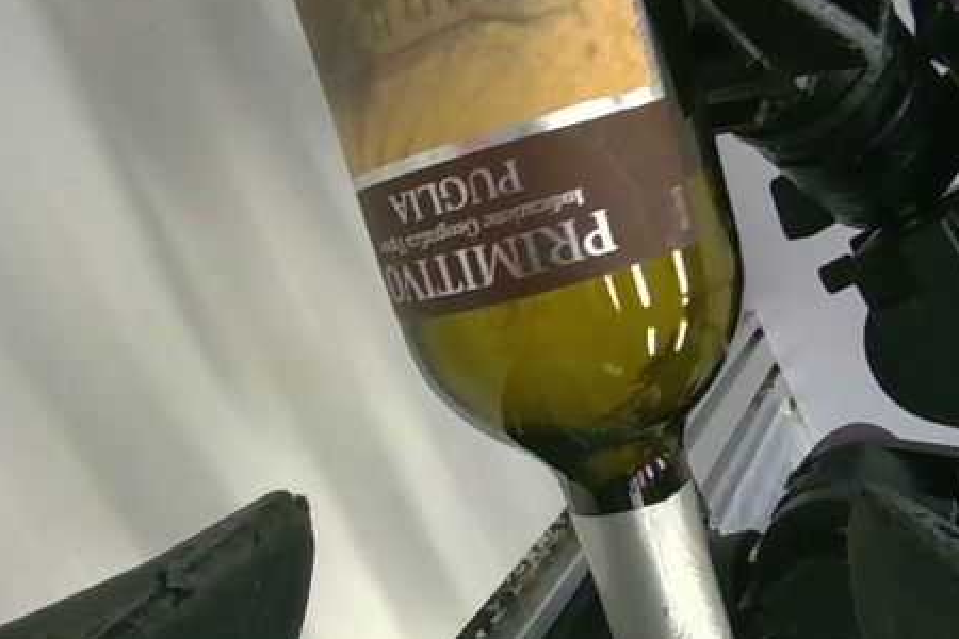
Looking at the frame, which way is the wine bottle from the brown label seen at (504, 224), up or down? Up
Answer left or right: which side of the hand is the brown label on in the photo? Left
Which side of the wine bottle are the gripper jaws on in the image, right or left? Right
